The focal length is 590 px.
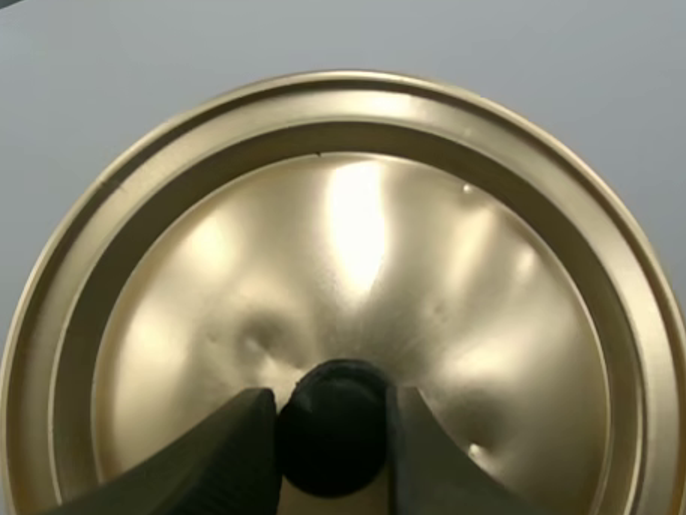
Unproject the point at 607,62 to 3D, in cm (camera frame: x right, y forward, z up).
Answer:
(16.5, 35.1, 12.2)

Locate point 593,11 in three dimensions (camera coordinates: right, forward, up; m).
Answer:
(0.153, 0.344, 0.150)

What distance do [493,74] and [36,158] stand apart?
28.7 centimetres

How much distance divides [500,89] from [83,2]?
251 millimetres

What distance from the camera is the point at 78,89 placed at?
36.5 cm

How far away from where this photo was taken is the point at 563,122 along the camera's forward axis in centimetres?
36.0

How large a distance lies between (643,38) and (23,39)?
0.373 m

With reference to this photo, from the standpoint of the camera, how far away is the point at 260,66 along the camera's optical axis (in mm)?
356

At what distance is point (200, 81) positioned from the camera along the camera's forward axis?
36.0 centimetres

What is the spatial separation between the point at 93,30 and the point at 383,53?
17.0 centimetres

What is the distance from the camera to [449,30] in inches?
13.74

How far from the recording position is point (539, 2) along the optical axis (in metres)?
0.343

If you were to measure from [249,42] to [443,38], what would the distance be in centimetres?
11.6

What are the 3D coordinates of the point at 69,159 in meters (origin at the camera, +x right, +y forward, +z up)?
(-0.169, 0.377, 0.061)

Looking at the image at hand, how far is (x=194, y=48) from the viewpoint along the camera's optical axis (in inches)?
14.00

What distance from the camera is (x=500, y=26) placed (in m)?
0.347

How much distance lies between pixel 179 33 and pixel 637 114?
287 mm

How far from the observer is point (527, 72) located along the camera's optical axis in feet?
1.160
